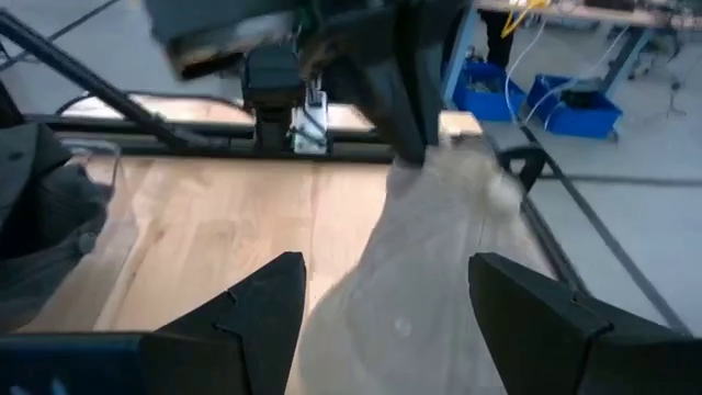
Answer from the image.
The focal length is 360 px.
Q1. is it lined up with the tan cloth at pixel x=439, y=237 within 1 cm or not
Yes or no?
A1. No.

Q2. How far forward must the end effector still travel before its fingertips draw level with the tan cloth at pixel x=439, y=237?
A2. 3.6 cm.

